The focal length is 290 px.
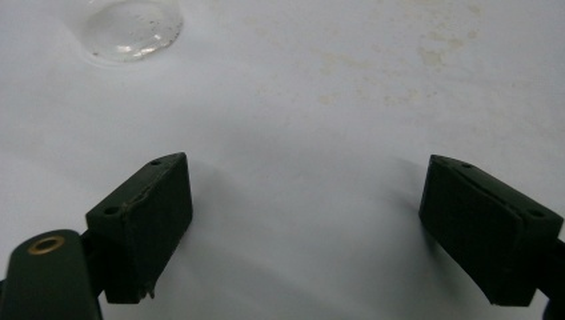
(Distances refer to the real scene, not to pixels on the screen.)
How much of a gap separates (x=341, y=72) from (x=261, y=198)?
69mm

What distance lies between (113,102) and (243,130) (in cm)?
5.7

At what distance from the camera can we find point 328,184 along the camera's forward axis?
0.347ft

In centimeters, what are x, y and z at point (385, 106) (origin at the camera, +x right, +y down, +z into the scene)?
(4.4, -2.3, 12.3)

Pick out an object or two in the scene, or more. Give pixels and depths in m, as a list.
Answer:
- cup (135,30): 0.140 m

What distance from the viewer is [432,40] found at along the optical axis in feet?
0.47

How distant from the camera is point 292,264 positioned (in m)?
0.09

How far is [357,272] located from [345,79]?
81 mm

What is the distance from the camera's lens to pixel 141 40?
13.7 centimetres

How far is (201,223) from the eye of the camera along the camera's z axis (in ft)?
0.32

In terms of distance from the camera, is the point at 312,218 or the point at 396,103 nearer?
the point at 312,218

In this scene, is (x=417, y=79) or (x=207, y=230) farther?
(x=417, y=79)

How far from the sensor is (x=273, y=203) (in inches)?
4.02

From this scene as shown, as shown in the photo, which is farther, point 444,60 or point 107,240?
point 444,60

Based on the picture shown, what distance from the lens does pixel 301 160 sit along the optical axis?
110 mm

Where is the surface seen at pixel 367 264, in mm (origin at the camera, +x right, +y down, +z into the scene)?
(27, 34, 93)

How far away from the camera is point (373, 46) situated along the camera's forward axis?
139 mm

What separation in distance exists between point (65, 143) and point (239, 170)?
2.70 inches
